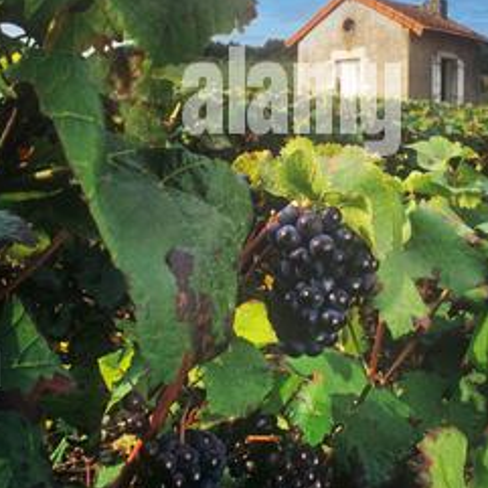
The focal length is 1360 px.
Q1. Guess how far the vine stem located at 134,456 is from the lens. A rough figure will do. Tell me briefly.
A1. It's roughly 92 cm from the lens.

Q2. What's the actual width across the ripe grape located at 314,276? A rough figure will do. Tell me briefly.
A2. It's about 7 cm across.

